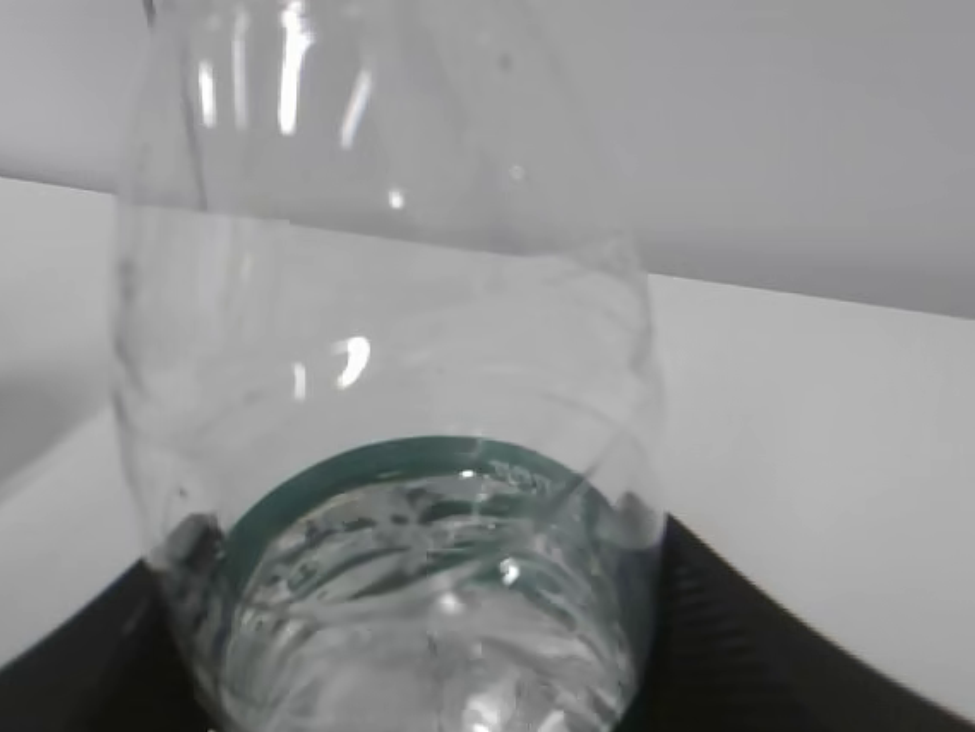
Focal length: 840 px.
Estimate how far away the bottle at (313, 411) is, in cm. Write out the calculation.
Real span ≈ 19.2 cm
Edge pixels: (117, 411), (658, 411)
Span in the image = 658 − 117 = 541 px
Depth = focal length × real span / span in the image = 840 × 19.2 / 541 = 29.8 cm
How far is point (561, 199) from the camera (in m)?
0.379
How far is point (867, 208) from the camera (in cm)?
31.8
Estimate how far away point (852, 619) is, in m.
0.196
